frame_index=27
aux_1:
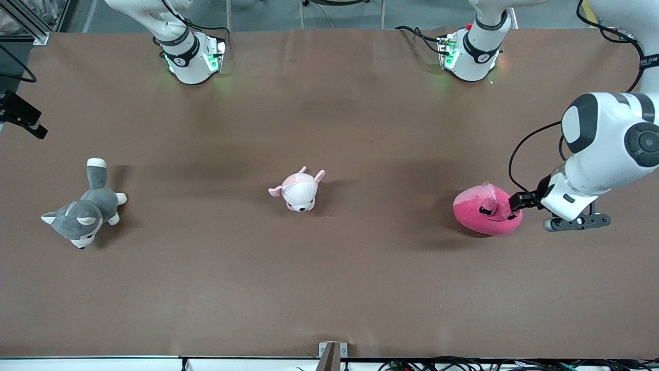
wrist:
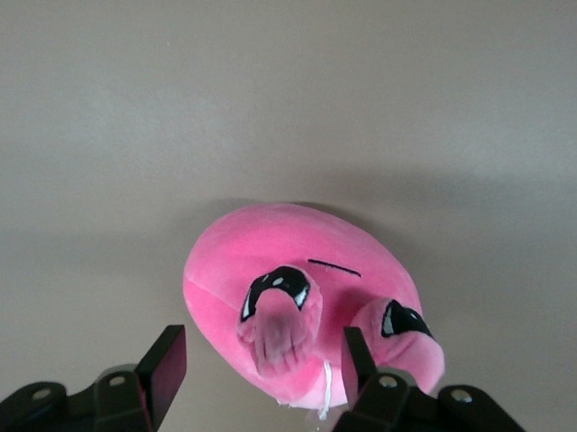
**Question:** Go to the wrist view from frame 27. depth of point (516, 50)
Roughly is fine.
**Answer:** Judging by eye, point (516, 50) is 326 mm from the camera.

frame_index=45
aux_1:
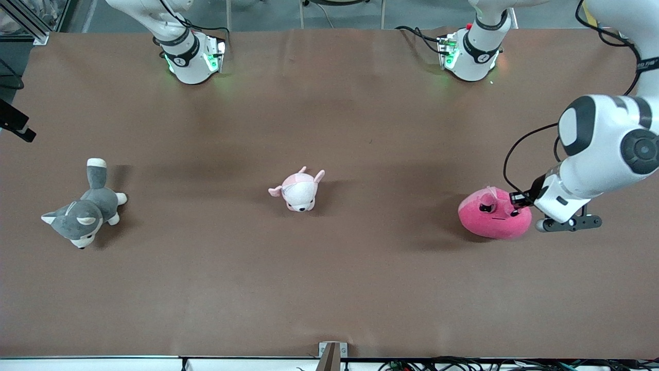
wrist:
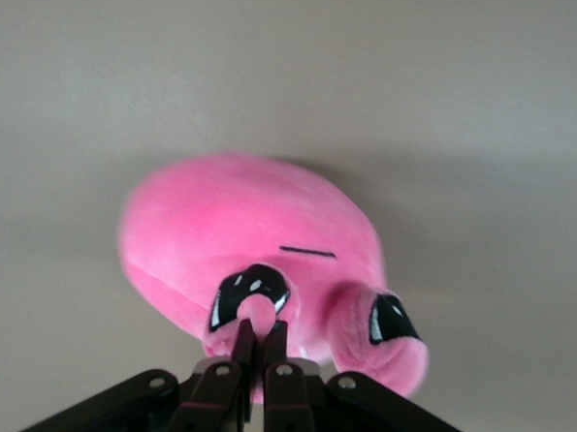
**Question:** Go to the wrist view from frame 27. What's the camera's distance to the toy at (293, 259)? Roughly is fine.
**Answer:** Looking through the camera, the toy at (293, 259) is about 238 mm away.

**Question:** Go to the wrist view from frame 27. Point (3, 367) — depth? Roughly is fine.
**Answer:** The estimated depth of point (3, 367) from the camera is 375 mm.

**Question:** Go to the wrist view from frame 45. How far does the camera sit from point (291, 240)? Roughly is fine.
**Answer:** Point (291, 240) lies at roughly 224 mm from the camera.

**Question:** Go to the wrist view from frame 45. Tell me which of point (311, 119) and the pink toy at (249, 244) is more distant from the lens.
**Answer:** For point (311, 119) versus the pink toy at (249, 244), the deeper object is point (311, 119).

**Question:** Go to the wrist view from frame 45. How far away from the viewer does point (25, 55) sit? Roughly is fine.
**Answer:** The depth of point (25, 55) is 326 mm.

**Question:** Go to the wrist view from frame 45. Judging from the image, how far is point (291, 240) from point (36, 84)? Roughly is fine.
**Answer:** The segment joining point (291, 240) and point (36, 84) has a length of 284 mm.

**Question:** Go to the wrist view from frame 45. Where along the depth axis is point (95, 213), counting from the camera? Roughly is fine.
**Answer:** Point (95, 213) sits 359 mm from the camera.

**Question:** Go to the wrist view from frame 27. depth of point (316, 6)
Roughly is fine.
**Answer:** In camera coordinates, point (316, 6) has a depth of 319 mm.

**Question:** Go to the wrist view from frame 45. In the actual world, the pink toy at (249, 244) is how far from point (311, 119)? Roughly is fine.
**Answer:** The straight-line distance between the pink toy at (249, 244) and point (311, 119) is 167 mm.

